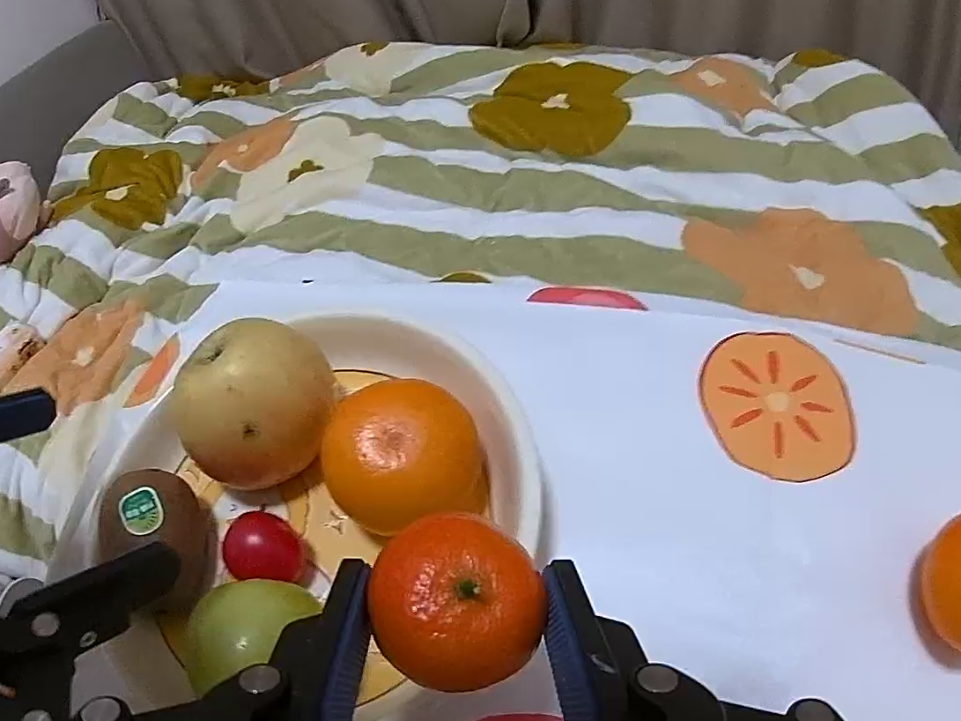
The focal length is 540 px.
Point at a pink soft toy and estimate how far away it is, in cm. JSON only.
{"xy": [17, 204], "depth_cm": 63.9}
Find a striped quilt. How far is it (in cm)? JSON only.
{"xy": [794, 188], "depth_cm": 51.8}
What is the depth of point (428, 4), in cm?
84.4
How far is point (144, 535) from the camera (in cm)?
18.7
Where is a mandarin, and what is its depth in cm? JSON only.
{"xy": [403, 458], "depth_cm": 17.7}
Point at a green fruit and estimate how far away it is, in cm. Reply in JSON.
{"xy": [237, 621], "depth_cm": 14.9}
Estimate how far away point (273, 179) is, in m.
0.751
